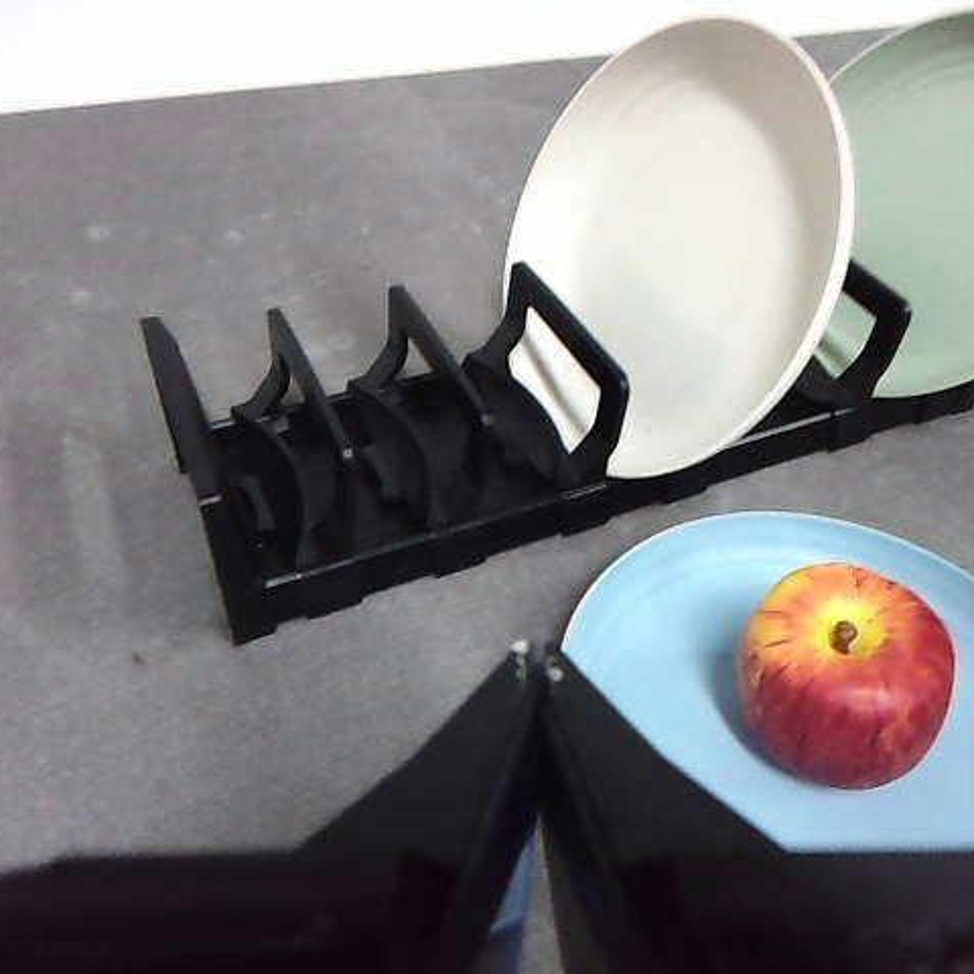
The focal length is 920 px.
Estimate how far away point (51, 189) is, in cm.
60.5
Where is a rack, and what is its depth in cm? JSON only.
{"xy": [388, 481], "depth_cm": 41.6}
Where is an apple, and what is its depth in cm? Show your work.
Pixel: (843, 654)
Edge pixels: (809, 779), (877, 575)
Apparent span = sqrt((877 - 809)^2 + (779 - 575)^2) = 215 px
True span ≈ 7.5 cm
Distance = focal length * true span / apparent span = 920 * 7.5 / 215 = 32.1 cm
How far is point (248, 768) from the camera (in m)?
0.33
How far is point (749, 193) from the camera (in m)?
0.39
